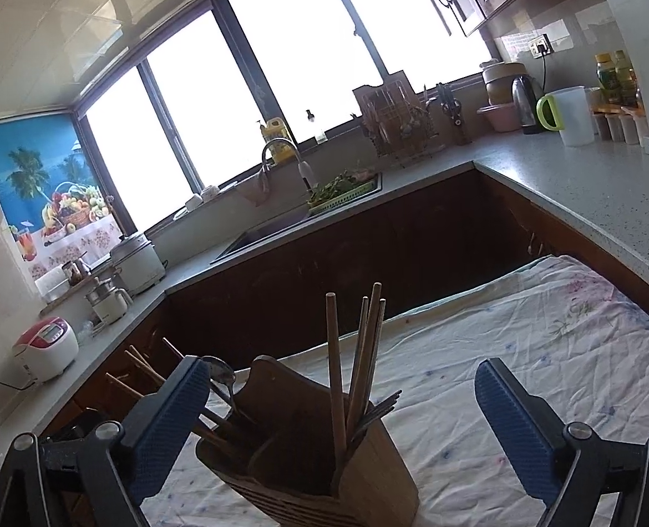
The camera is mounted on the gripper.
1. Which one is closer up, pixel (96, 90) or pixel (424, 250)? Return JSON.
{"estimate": "pixel (424, 250)"}
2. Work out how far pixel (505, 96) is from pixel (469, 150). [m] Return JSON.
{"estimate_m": 0.31}
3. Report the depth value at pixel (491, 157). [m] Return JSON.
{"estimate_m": 0.99}
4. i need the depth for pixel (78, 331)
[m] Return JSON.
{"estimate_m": 1.42}
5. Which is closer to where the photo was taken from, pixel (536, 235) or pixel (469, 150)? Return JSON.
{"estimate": "pixel (536, 235)"}
